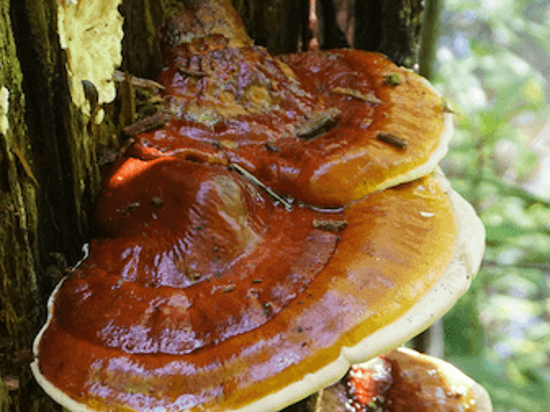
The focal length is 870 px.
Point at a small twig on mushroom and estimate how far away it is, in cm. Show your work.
Location: (262, 185)
Edges: (229, 164), (290, 206)
Apparent span = sqrt((290 - 229)^2 + (206 - 164)^2) = 74 px
Actual span ≈ 2.7 cm
Depth = focal length * actual span / apparent span = 870 * 2.7 / 74 = 31.7 cm
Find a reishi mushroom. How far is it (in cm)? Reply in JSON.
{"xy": [256, 234], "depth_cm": 30.7}
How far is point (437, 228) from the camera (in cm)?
30.4
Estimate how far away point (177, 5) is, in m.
0.372
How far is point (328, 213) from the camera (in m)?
0.313
